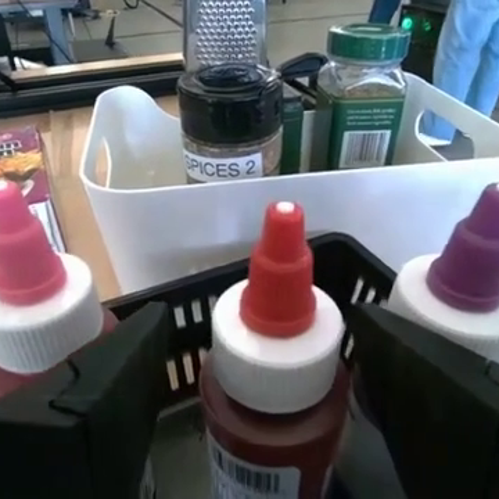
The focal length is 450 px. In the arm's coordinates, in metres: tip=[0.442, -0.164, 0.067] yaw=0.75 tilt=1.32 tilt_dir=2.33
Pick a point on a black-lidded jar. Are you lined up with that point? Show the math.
Black-lidded jar: pixel (229, 118)
Where the gripper would land if lowered vertically: (262, 496)
Error right in the picture ~ -0.008 m
Error up in the picture ~ 0.096 m
Picture right, in the arm's axes = (cos(yaw), sin(yaw)) = (cos(0.75), sin(0.75)) = (0.732, 0.682)
Picture up, in the arm's axes = (-sin(yaw), cos(yaw)) = (-0.682, 0.732)
Move = error right * picture right + error up * picture up = -0.008 * (0.732, 0.682) + 0.096 * (-0.682, 0.732) = (-0.071, 0.065) m
Target = tip + move = (0.442, -0.164) + (-0.071, 0.065) = (0.371, -0.099) m
Distance to move = sqrt((-0.071)**2 + 0.065**2) = 0.096 m
Lined up (within 0.02 m)? 0.096 >= 0.02, so no
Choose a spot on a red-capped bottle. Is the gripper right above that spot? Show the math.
Red-capped bottle: pixel (276, 300)
Where the gripper would land if lowered vertically: (262, 496)
Error right in the picture ~ 0.000 m
Error up in the picture ~ -0.018 m, ignoring height (the point only appears above the landing spot because of the viewpoint)
Picture right, in the arm's axes = (cos(yaw), sin(yaw)) = (cos(0.75), sin(0.75)) = (0.732, 0.682)
Picture up, in the arm's axes = (-sin(yaw), cos(yaw)) = (-0.682, 0.732)
Move = error right * picture right + error up * picture up = 0.000 * (0.732, 0.682) + (-0.018) * (-0.682, 0.732) = (0.012, -0.013) m
Target = tip + move = (0.442, -0.164) + (0.012, -0.013) = (0.454, -0.177) m
Distance to move = sqrt(0.012**2 + (-0.013)**2) = 0.018 m
Lined up (within 0.02 m)? 0.018 < 0.02, so yes
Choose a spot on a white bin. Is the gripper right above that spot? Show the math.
White bin: pixel (448, 165)
Where the gripper would land if lowered vertically: (262, 496)
Error right in the picture ~ 0.081 m
Error up in the picture ~ 0.090 m
Picture right, in the arm's axes = (cos(yaw), sin(yaw)) = (cos(0.75), sin(0.75)) = (0.732, 0.682)
Picture up, in the arm's axes = (-sin(yaw), cos(yaw)) = (-0.682, 0.732)
Move = error right * picture right + error up * picture up = 0.081 * (0.732, 0.682) + 0.090 * (-0.682, 0.732) = (-0.002, 0.121) m
Target = tip + move = (0.442, -0.164) + (-0.002, 0.121) = (0.440, -0.043) m
Distance to move = sqrt((-0.002)**2 + 0.121**2) = 0.121 m
Lined up (within 0.02 m)? 0.121 >= 0.02, so no
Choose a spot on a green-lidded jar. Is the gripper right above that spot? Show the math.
Green-lidded jar: pixel (365, 83)
Where the gripper would land if lowered vertically: (262, 496)
Error right in the picture ~ 0.069 m
Error up in the picture ~ 0.180 m
Picture right, in the arm's axes = (cos(yaw), sin(yaw)) = (cos(0.75), sin(0.75)) = (0.732, 0.682)
Picture up, in the arm's axes = (-sin(yaw), cos(yaw)) = (-0.682, 0.732)
Move = error right * picture right + error up * picture up = 0.069 * (0.732, 0.682) + 0.180 * (-0.682, 0.732) = (-0.072, 0.179) m
Target = tip + move = (0.442, -0.164) + (-0.072, 0.179) = (0.370, 0.015) m
Distance to move = sqrt((-0.072)**2 + 0.179**2) = 0.193 m
Lined up (within 0.02 m)? 0.193 >= 0.02, so no
